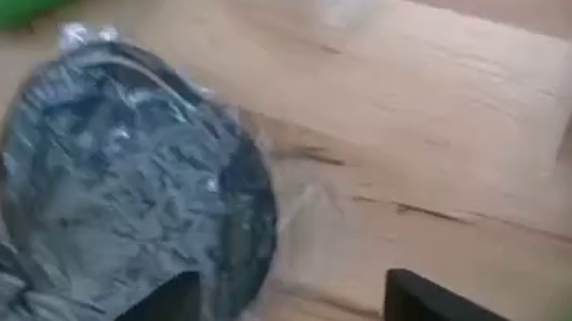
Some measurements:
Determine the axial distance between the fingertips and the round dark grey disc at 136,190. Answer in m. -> 0.041 metres
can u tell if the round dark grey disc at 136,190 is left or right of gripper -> left
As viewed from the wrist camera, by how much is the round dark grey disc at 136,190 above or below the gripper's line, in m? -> up by 0.006 metres
